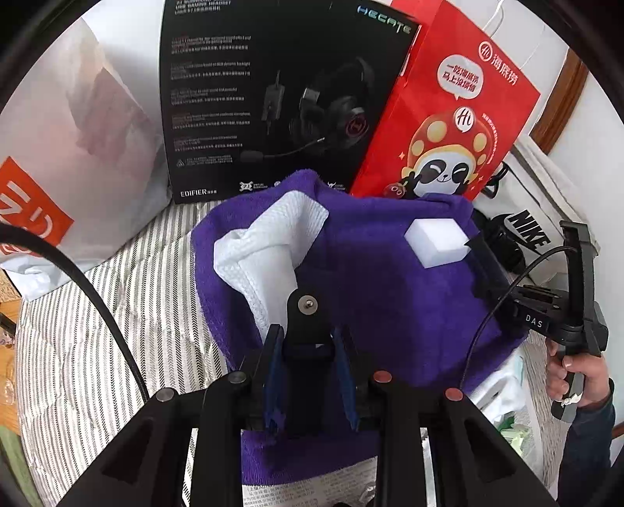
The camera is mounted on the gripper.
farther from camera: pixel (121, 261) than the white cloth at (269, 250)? Yep.
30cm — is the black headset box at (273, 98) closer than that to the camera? Yep.
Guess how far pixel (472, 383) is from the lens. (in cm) 15.3cm.
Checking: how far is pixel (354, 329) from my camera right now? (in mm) 190mm.
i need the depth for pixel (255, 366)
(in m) 0.087m.
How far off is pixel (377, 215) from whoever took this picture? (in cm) 24.8cm.
